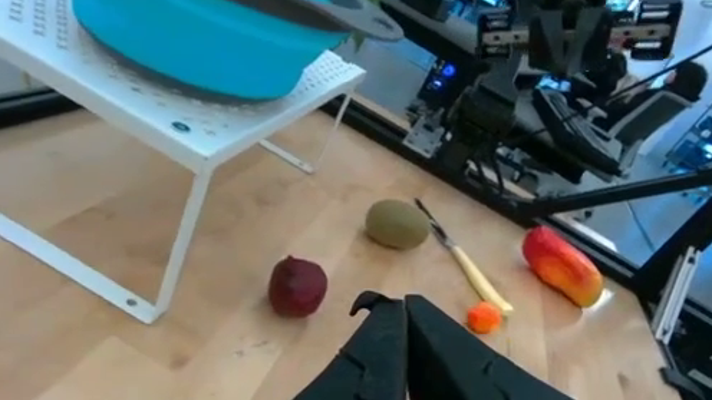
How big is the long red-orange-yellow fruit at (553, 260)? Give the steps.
Physical size: about 11.4 cm
Endpoints: (525, 238), (599, 295)
Apparent size = sqrt((599 - 525)^2 + (295 - 238)^2) = 93 px
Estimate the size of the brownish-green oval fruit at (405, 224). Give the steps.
Physical size: about 6.9 cm
Endpoints: (366, 224), (428, 224)
Apparent size = 428 - 366 = 62 px
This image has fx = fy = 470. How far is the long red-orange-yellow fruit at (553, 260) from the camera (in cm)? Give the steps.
Distance from the camera = focal length * physical size / apparent size = 470 * 11.4 / 93 = 57.6 cm
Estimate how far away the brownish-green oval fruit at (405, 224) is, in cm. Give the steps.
Distance from the camera = focal length * physical size / apparent size = 470 * 6.9 / 62 = 52.3 cm
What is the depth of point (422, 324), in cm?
8.8
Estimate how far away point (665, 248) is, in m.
0.705
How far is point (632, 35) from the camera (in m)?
0.442
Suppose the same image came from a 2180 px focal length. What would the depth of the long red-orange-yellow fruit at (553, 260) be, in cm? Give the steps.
Distance from the camera = focal length * physical size / apparent size = 2180 * 11.4 / 93 = 267.2 cm
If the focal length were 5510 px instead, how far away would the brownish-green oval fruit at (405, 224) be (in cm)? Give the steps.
Distance from the camera = focal length * physical size / apparent size = 5510 * 6.9 / 62 = 613.2 cm
